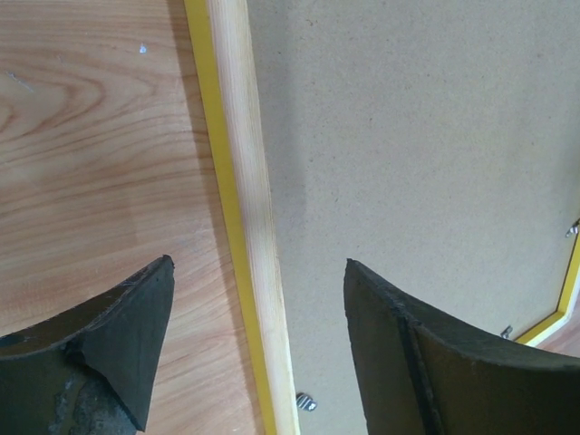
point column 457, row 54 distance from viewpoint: 21.1 cm
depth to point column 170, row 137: 15.2 cm
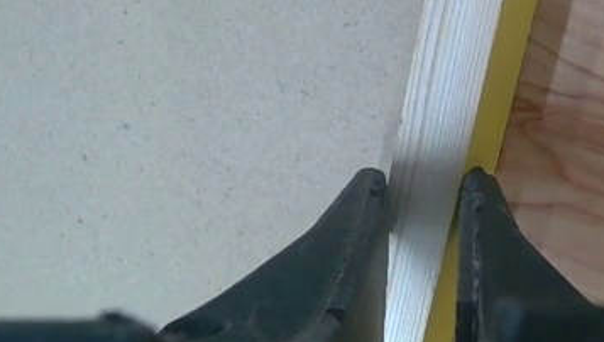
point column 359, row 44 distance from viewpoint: 15.7 cm
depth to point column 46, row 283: 24.3 cm
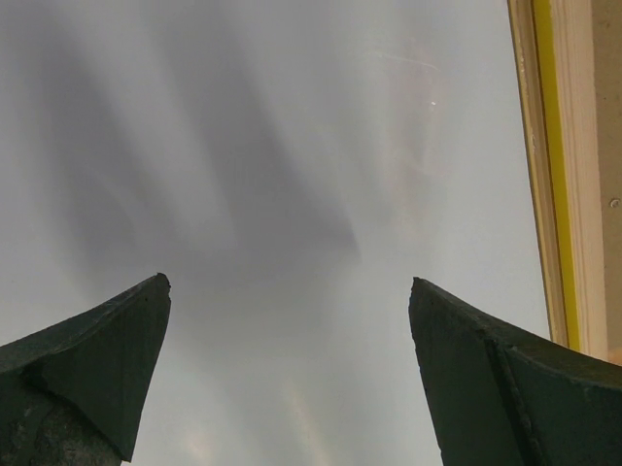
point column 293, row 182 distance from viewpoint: 16.8 cm
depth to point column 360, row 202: 17.8 cm
